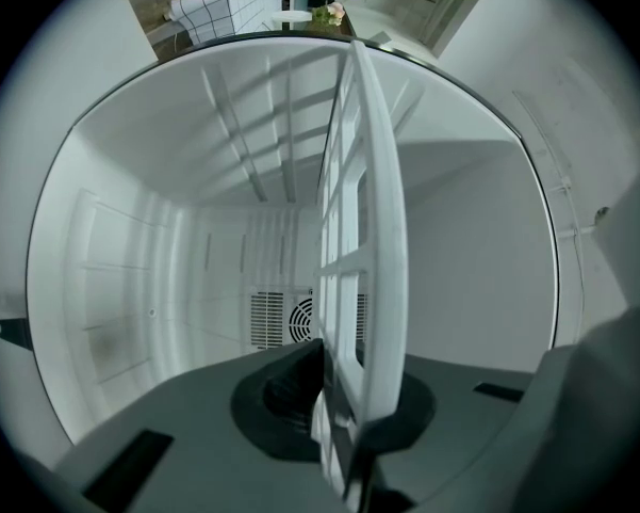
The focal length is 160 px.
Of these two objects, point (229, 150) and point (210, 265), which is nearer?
point (229, 150)

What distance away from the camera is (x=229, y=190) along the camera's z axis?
7.55 inches

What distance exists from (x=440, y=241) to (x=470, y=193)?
0.215 feet

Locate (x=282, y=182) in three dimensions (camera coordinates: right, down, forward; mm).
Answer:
(-45, -88, 182)

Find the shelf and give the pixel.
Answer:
(366,253)

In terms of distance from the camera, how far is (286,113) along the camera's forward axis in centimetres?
9.3

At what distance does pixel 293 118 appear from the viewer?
98 mm

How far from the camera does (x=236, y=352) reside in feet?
0.697

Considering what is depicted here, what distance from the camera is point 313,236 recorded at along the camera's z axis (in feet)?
0.793

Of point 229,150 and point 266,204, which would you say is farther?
point 266,204

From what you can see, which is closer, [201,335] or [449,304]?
[449,304]

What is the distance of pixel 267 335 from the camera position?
219 mm

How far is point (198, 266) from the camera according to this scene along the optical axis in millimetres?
225

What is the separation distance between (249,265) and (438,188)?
0.271m

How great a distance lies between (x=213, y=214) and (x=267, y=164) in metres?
0.151

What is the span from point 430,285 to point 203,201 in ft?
1.125

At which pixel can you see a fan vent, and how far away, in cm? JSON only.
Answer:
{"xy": [295, 319], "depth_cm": 21.9}

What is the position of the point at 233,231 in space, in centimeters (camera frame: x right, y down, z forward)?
(-13.5, -3.9, 23.6)

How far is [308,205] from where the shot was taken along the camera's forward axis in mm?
236
